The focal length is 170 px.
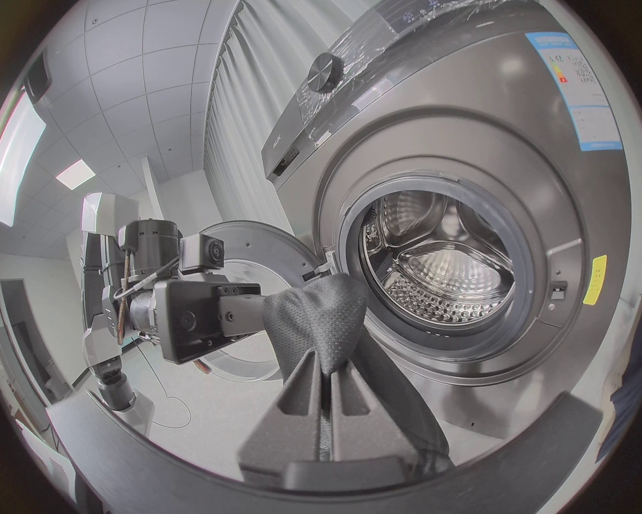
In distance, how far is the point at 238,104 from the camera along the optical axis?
4.101 ft

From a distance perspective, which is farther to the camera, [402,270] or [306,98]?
[402,270]

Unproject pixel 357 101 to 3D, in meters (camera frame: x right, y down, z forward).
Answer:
(0.045, -0.195, 0.171)

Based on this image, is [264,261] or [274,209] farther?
[274,209]

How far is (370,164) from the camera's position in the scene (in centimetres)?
22.2

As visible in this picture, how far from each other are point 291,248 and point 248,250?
0.308ft

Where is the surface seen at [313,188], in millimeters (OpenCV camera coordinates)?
(-17, -132, 321)

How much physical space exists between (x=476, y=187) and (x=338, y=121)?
0.20 m

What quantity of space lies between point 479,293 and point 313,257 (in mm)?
484

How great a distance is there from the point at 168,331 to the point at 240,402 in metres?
0.91

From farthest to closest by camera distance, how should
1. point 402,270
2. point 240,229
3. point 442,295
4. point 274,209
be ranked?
1. point 274,209
2. point 402,270
3. point 442,295
4. point 240,229

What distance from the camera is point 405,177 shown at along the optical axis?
189 millimetres

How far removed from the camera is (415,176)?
179mm

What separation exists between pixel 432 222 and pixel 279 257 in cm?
42.8

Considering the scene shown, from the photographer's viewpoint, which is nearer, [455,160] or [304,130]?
[455,160]

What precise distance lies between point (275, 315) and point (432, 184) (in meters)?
0.20

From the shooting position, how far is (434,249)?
478 millimetres

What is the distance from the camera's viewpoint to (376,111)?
0.537 feet

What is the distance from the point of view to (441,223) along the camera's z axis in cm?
42.5

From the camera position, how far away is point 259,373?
1.250ft

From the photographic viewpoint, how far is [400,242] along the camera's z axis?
570mm

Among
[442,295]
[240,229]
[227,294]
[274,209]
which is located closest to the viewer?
[227,294]

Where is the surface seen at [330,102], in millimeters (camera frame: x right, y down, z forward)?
(12, -213, 191)
